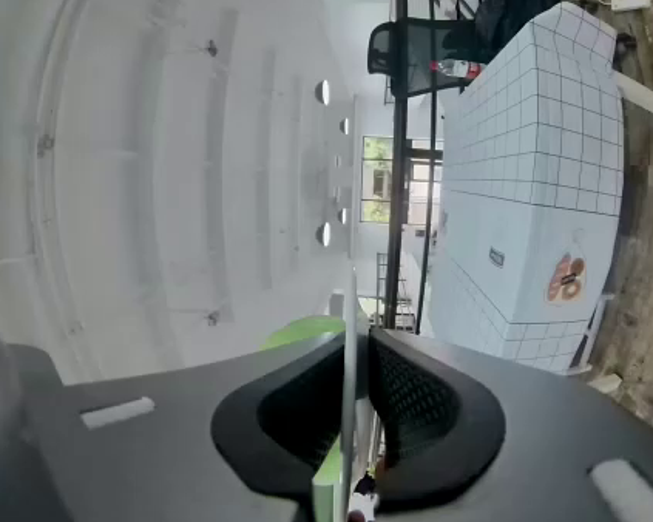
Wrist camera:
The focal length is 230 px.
Input: Answer this for the image: the table at (534, 198) closer to the camera than the spot at pixel (471, 207)? Format: JSON
Output: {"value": true}
Input: Which is the far one, the spot at pixel (545, 249) or the spot at pixel (439, 326)? Format: JSON
Output: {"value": "spot at pixel (439, 326)"}
Input: Who's farther from the camera here, the spot at pixel (536, 84) or the spot at pixel (389, 280)? Format: JSON
Output: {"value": "spot at pixel (389, 280)"}
Input: Give an estimate of the distance between the table at (534, 198) and the spot at pixel (389, 280). Answer in centimeters. A rough figure will do. Format: JSON
Output: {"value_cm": 114}
Input: Which sits in front relative to the camera, the spot at pixel (541, 82) or the spot at pixel (391, 59)? Format: JSON
Output: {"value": "spot at pixel (541, 82)"}
Input: What distance separates the spot at pixel (545, 249) from the spot at pixel (541, 82) in centimeters? A rough figure will do. Format: JSON
Output: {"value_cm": 39}
